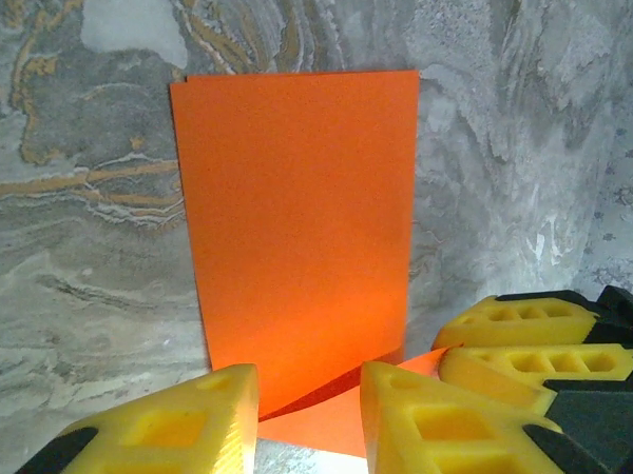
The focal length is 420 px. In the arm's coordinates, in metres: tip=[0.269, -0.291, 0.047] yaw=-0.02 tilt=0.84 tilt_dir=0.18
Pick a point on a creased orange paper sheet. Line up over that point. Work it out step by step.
Creased orange paper sheet: at (298, 161)
Going straight down, the gripper lands at: (219, 333)
Error right in the picture ≈ 0.030 m
Error up in the picture ≈ 0.045 m
Picture right, in the arm's axes = (cos(yaw), sin(yaw)) = (cos(-0.02), sin(-0.02)) = (1.000, -0.020)
Picture up, in the arm's axes = (-sin(yaw), cos(yaw)) = (0.020, 1.000)
Move = error right · picture right + error up · picture up = 0.030 · (1.000, -0.020) + 0.045 · (0.020, 1.000) = (0.031, 0.044) m
New position = tip + move = (0.269, -0.291) + (0.031, 0.044) = (0.300, -0.247) m
Length of the move = √(0.031² + 0.044²) = 0.054 m
Lined up before moving (within 0.02 m)? 0.054 ≥ 0.02, so no
